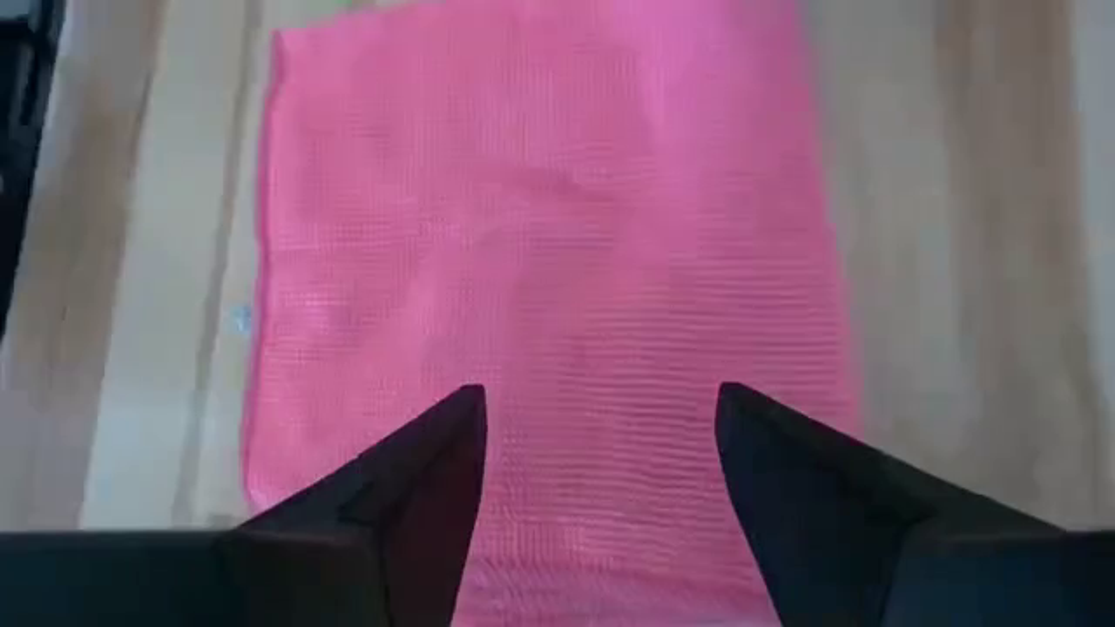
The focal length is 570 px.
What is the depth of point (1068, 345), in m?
0.117
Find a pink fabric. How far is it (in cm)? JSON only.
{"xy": [544, 229], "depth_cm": 15.4}
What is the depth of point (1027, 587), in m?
0.045
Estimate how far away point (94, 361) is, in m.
0.194
